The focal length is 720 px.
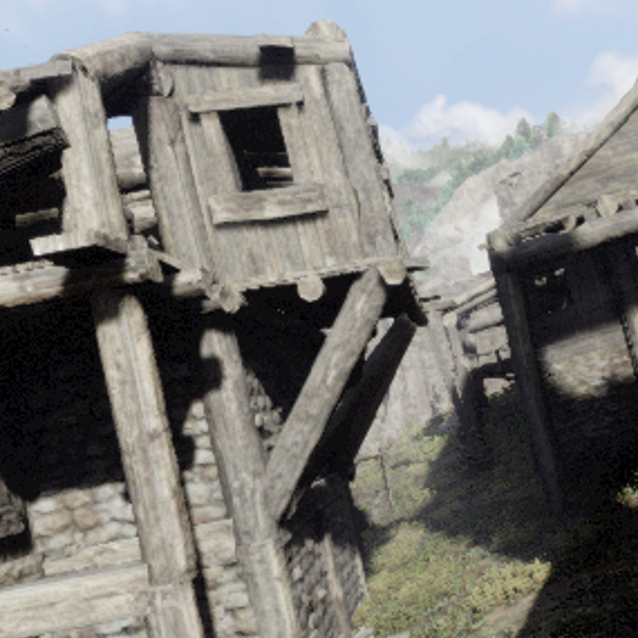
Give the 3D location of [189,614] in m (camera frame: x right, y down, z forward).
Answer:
(-1.08, 2.55, 6.22)

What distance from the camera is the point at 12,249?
1447cm

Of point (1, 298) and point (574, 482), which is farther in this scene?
point (574, 482)

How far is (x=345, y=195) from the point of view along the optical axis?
8856mm

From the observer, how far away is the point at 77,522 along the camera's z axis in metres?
8.80

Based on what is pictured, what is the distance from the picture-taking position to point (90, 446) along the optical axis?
8898mm

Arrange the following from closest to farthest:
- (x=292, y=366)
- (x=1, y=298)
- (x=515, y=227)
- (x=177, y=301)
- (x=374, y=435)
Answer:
(x=1, y=298) → (x=177, y=301) → (x=292, y=366) → (x=515, y=227) → (x=374, y=435)

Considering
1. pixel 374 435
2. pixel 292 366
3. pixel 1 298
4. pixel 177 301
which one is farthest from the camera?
pixel 374 435

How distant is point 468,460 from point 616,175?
950cm

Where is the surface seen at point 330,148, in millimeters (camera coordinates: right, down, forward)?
(209, -1967, 8936)

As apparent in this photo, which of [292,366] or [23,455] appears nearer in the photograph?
[23,455]

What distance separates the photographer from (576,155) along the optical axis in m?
15.9

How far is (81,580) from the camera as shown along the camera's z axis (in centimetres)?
633

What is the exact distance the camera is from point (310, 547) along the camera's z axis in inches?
390

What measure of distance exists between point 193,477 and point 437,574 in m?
5.55

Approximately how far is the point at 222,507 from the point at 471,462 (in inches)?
549

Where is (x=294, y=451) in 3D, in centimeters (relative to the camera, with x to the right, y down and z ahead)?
(-25, 158, 851)

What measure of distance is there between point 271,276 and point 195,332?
42.9 inches

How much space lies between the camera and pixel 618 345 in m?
15.2

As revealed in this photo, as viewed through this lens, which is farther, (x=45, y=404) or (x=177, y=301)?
(x=45, y=404)

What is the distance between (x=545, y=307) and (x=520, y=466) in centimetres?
1366

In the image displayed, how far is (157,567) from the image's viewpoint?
625 centimetres

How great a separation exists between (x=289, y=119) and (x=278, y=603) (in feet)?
18.6
